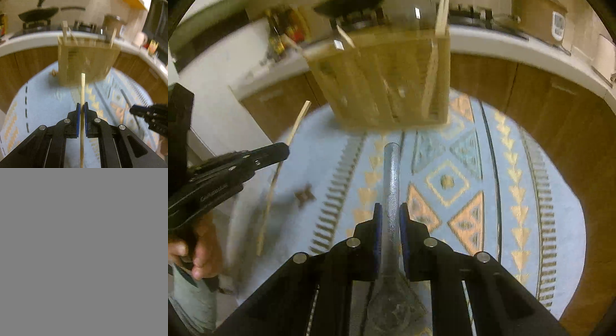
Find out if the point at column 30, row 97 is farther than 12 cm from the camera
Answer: Yes.
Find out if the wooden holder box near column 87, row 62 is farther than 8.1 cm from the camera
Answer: Yes.
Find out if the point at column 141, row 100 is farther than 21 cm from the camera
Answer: Yes.
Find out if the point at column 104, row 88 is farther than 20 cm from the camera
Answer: Yes.
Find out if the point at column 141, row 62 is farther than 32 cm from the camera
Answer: Yes.
